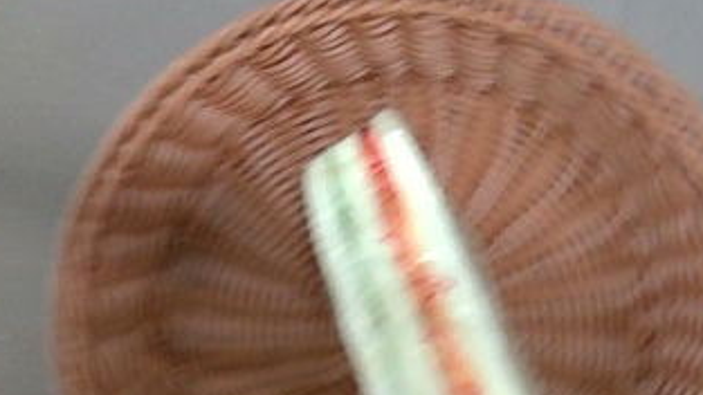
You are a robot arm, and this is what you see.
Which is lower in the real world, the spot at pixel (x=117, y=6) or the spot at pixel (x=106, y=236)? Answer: the spot at pixel (x=117, y=6)
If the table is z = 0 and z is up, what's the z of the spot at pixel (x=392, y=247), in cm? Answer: around 8.3 centimetres
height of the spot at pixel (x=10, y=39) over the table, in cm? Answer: around 0.0 centimetres
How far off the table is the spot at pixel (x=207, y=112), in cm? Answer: around 4.0 centimetres
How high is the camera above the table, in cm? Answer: around 39.8 centimetres
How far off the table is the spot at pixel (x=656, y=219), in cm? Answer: around 3.2 centimetres
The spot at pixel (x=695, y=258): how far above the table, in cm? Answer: around 4.4 centimetres
